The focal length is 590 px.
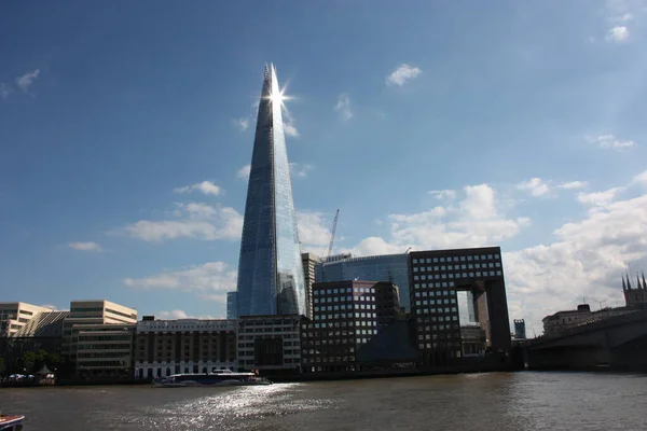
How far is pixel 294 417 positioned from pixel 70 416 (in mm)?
27128

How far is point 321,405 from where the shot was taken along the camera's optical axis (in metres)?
72.0

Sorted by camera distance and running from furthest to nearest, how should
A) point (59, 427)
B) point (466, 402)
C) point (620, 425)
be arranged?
1. point (466, 402)
2. point (59, 427)
3. point (620, 425)

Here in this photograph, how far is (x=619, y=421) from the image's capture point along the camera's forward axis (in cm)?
4731

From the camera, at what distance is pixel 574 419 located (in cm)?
5006

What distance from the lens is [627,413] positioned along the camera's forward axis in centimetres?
5166

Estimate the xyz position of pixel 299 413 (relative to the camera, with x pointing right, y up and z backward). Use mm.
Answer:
(-2644, -21563, -64000)

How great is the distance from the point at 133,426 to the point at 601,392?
5410cm

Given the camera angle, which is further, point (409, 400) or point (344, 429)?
point (409, 400)

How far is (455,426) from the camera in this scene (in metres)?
48.6

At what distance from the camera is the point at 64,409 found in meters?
76.1

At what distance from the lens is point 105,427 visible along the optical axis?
55.5 metres

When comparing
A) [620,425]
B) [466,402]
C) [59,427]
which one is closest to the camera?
[620,425]

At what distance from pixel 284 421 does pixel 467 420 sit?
17.2 m

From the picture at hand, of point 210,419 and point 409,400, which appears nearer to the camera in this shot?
point 210,419

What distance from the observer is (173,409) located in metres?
74.9

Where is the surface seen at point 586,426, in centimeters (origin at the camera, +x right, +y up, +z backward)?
(2064, -1657, -4616)

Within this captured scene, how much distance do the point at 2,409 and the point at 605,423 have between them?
2808 inches

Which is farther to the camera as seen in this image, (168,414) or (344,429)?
(168,414)

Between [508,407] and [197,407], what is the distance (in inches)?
1581

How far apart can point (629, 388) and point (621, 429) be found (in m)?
35.6

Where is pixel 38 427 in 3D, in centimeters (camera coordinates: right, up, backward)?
(-2776, -2062, -5716)

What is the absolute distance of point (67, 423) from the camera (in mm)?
59281
